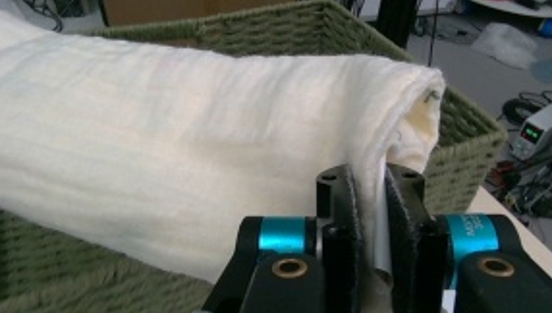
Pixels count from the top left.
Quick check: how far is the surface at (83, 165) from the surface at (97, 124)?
1.3 cm
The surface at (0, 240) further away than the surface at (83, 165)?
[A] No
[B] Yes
B
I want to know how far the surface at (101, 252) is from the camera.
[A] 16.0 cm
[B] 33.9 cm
B
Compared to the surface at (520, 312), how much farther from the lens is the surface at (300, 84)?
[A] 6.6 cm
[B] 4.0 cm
A
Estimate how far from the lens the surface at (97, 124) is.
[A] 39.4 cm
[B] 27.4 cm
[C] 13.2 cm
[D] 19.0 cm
C
